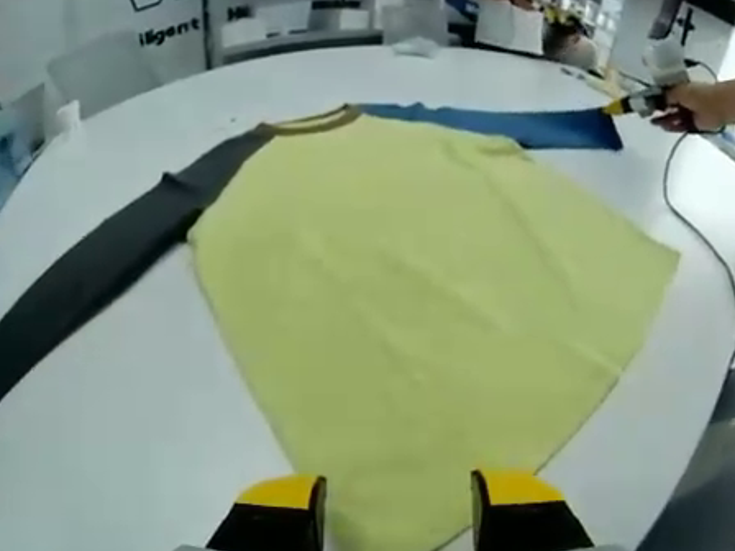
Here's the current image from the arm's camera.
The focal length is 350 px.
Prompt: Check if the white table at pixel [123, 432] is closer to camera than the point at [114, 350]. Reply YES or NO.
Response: YES

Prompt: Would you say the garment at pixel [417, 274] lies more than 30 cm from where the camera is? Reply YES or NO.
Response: NO

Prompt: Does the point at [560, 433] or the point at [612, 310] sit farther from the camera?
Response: point at [612, 310]

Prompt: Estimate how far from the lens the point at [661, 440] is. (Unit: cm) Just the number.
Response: 13.1

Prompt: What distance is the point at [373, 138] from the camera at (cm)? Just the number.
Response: 35.8

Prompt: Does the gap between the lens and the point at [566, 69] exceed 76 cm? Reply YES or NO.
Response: YES

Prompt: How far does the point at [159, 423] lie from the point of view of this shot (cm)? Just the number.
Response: 14.5

